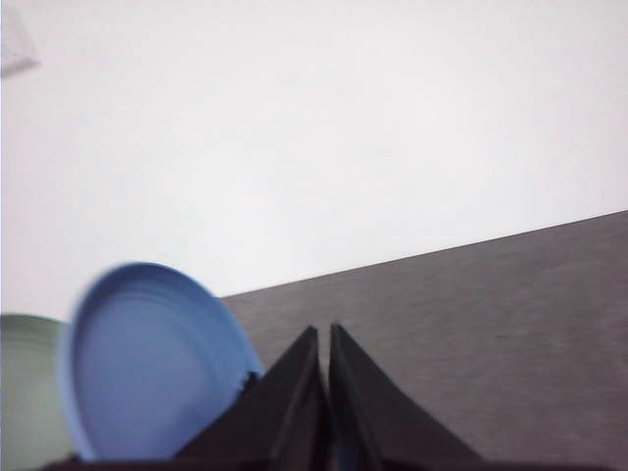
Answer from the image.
Robot, is the blue plate located at column 155, row 360 under 4 inches from your finger tips? True or false?

false

How far am I from the green plate located at column 35, row 439, measured at the fingertips?

14 inches, roughly.

